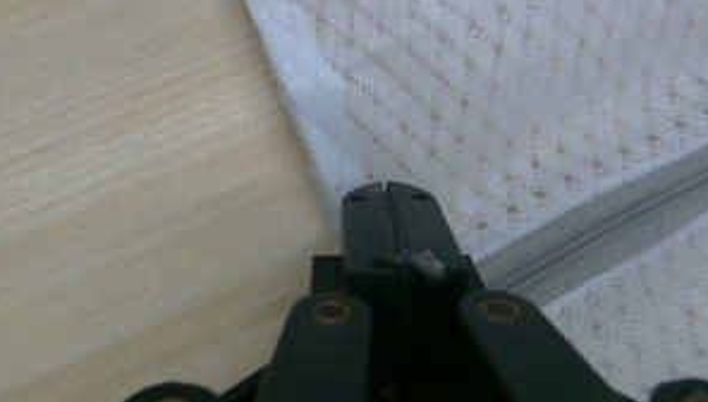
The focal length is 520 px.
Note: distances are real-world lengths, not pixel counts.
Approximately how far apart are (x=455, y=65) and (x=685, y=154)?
0.059m

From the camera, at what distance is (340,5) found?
127 millimetres

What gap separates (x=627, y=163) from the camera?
0.124m

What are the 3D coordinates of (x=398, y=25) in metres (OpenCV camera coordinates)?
(0.011, -0.043, 0.127)

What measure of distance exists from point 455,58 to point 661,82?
0.198ft

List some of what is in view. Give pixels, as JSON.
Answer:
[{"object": "fabric", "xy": [491, 130]}]

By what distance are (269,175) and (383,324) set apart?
0.056m

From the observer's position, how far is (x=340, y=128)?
0.109 meters

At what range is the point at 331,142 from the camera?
0.357ft

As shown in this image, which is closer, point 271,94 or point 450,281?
point 450,281

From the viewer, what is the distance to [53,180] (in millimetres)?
112

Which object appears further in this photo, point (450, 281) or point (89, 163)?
point (89, 163)

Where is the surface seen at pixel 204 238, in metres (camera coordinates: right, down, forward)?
(-0.034, 0.008, 0.117)

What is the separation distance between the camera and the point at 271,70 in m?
0.125

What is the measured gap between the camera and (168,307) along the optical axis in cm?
11.4

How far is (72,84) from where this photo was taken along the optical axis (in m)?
0.114
